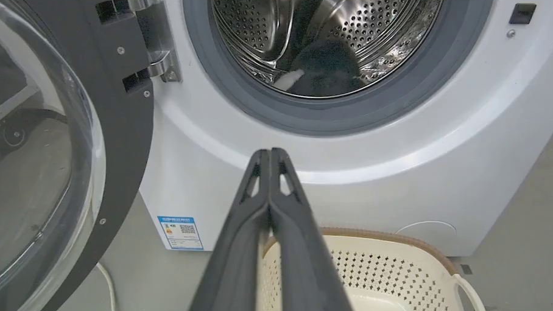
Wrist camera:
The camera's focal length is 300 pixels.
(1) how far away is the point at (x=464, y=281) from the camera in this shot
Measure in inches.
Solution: Around 17.7 in.
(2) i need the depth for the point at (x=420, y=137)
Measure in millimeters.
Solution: Around 464 mm.
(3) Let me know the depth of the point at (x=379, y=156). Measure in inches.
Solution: Around 19.2 in.
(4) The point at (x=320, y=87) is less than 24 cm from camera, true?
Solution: No.
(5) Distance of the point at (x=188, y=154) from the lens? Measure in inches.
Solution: Around 19.1 in.
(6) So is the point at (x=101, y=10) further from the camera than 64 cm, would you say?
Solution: No.
